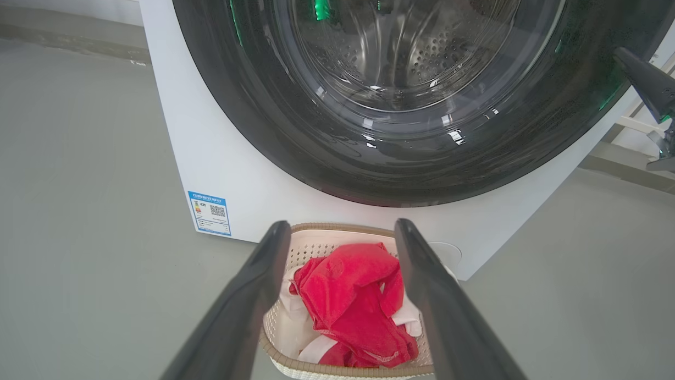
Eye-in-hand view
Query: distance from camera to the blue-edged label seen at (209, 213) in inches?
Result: roughly 19.2 inches
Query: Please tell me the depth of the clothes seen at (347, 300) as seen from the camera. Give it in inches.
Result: roughly 15.5 inches
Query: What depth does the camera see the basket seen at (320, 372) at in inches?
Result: roughly 12.1 inches
